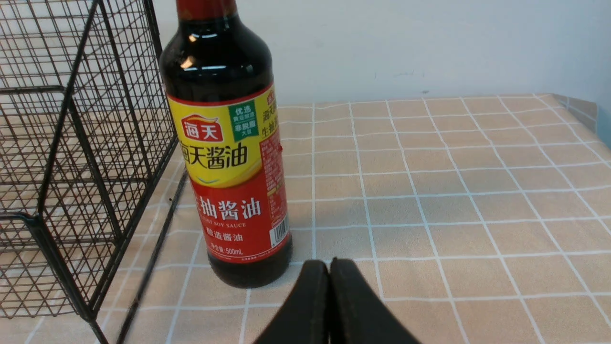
The red-necked bottle at (229,157) appears at a camera distance of 25.3 cm.
Relative to the camera, point (582,203) sits at a depth of 43.0 cm.
The camera is separated from point (446,192) by 45.1 cm.
The distance between the lens and point (503,18) is 57.2 cm.
